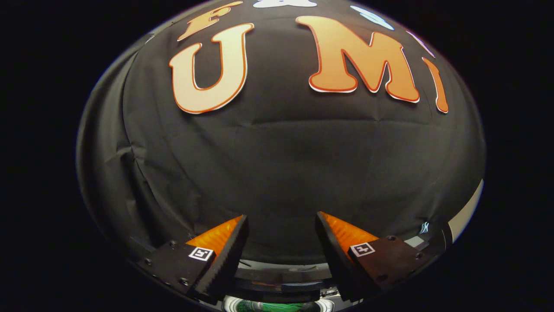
Query: Figure out whether the spot at <277, 84> or the black cloth wall at <281, 164> is nearer the camera.
Result: The spot at <277, 84>
Query: I need the actual distance from the black cloth wall at <281, 164> to the spot at <393, 153>, not the on-screen one.
Result: ~345 millimeters
Query: Let me know whether the spot at <194, 93> is farther from the camera than 200 millimeters. Yes or no?
Result: Yes
Query: The spot at <352, 232> further away than the spot at <254, 194>? Yes or no?
Result: No
Query: Give me the direct distance from the spot at <254, 194> to the spot at <352, 232>.
Result: ~366 millimeters
Query: Distance of the spot at <379, 148> from the lens?
Result: ~322 millimeters
